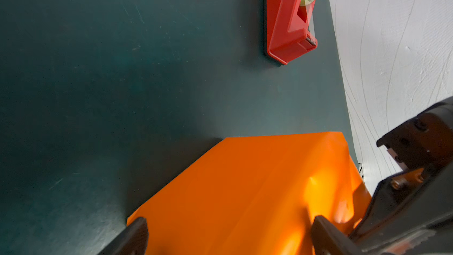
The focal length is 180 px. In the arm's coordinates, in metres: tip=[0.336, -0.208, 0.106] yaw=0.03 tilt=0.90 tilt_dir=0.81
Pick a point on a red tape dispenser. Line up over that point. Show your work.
Red tape dispenser: at (285, 20)
Spot straight below the gripper: (229, 230)
Gap right in the image ≈ 0.169 m
Gap up in the image ≈ 0.224 m
Image right, in the arm's axes = (cos(yaw), sin(yaw)) = (cos(0.03), sin(0.03)) = (1.000, 0.030)
Image up, in the arm's axes = (-sin(yaw), cos(yaw)) = (-0.030, 1.000)
Move = gap right · image right + gap up · image up = 0.169 · (1.000, 0.030) + 0.224 · (-0.030, 1.000) = (0.162, 0.229) m
Goal = tip + move = (0.336, -0.208) + (0.162, 0.229) = (0.498, 0.021) m
Distance to move = √(0.162² + 0.229²) = 0.281 m
Already lined up (within 0.02 m)? 0.281 ≥ 0.02, so no
